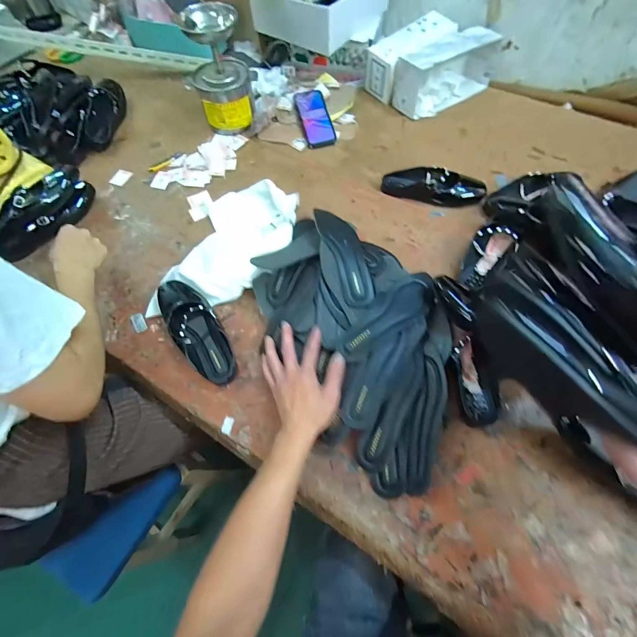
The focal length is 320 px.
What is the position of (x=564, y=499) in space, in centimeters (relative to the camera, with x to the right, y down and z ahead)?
(35.6, 26.2, 46.5)

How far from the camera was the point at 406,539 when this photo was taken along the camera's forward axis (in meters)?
0.446

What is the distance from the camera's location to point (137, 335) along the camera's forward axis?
0.603 m

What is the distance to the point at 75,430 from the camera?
482mm

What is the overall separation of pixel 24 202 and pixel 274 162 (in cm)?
51.9

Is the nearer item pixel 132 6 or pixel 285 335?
pixel 285 335

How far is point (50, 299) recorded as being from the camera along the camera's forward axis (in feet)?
1.273

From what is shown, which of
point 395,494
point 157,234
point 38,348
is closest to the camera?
point 38,348

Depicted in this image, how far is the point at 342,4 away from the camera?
77.3 cm

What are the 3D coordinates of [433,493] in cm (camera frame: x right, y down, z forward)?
(17.2, 26.0, 47.8)

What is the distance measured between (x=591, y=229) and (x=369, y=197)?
0.534m

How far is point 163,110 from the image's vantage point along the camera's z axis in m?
0.892

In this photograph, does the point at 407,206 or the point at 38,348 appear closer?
the point at 38,348

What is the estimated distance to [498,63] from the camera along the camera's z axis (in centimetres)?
92.0

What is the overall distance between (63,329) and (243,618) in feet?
1.231

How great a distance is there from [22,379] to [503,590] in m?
0.636

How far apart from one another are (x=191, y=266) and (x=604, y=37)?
1108 mm

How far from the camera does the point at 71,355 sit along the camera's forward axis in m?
0.411

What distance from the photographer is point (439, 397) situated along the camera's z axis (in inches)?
19.50

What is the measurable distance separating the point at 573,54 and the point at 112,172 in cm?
121.6

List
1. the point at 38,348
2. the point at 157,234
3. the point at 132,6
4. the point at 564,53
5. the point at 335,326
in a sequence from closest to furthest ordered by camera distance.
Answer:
the point at 38,348 < the point at 335,326 < the point at 157,234 < the point at 564,53 < the point at 132,6

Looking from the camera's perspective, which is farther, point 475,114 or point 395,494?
point 475,114

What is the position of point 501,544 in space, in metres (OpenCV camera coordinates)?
(0.252, 0.310, 0.441)
